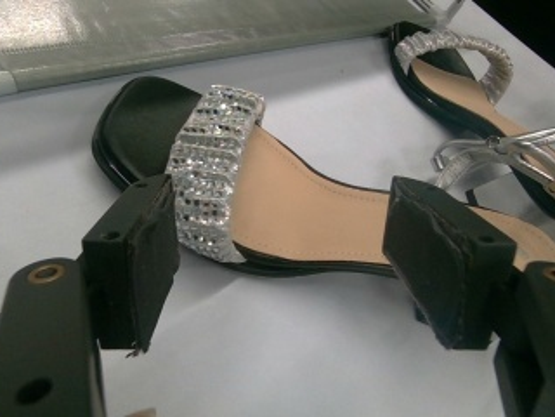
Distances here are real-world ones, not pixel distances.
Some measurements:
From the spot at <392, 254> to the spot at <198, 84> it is 18 centimeters.
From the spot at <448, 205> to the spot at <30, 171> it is 17 centimeters.
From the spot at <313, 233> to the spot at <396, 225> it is 8 centimeters.
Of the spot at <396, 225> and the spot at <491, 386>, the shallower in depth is the spot at <396, 225>.
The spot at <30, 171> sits 17 centimeters from the camera.
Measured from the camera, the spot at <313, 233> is 18 centimeters away.
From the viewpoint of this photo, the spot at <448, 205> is 9 centimeters away.
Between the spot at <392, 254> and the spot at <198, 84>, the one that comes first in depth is the spot at <392, 254>.
